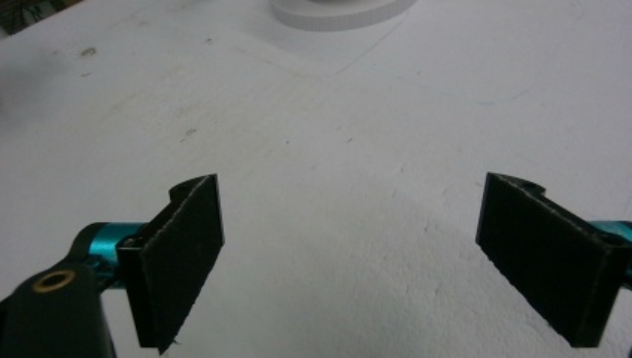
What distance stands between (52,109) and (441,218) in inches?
14.21

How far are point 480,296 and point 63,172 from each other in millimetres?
296

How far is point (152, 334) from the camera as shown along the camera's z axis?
0.07m

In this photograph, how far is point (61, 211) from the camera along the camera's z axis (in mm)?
224

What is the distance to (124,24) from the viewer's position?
410 millimetres

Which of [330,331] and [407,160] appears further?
[407,160]

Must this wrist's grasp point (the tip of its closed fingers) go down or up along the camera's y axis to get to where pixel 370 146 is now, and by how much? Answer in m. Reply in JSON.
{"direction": "up", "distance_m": 0.030}

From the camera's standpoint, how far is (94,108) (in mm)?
299

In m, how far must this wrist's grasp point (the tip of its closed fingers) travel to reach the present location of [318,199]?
0.09

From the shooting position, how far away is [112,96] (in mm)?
307

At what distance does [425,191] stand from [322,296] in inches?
3.30

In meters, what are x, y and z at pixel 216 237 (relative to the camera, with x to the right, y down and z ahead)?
(-0.029, 0.017, 0.097)

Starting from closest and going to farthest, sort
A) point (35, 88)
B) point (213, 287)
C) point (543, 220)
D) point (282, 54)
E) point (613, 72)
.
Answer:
point (543, 220)
point (213, 287)
point (613, 72)
point (282, 54)
point (35, 88)

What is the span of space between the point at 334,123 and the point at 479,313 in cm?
14.8

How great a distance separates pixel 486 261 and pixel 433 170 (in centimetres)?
6.1

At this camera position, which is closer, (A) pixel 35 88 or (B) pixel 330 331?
(B) pixel 330 331

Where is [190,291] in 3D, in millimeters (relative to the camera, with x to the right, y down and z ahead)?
(-31, 28, 80)

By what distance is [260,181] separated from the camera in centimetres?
21.2

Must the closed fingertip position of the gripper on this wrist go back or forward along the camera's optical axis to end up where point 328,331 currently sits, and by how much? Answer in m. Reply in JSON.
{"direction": "forward", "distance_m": 0.037}

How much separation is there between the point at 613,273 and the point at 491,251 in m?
0.03

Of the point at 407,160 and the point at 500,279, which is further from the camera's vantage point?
the point at 407,160

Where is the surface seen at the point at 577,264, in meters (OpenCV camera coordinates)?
(0.055, 0.018, 0.067)

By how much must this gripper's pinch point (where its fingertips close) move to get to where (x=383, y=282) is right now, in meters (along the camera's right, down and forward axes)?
(0.025, 0.043, 0.048)

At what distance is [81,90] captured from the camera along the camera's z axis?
32.4cm

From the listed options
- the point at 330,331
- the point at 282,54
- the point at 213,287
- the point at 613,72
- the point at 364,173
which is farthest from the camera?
the point at 282,54

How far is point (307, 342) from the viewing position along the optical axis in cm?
14.9

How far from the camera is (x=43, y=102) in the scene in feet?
1.06
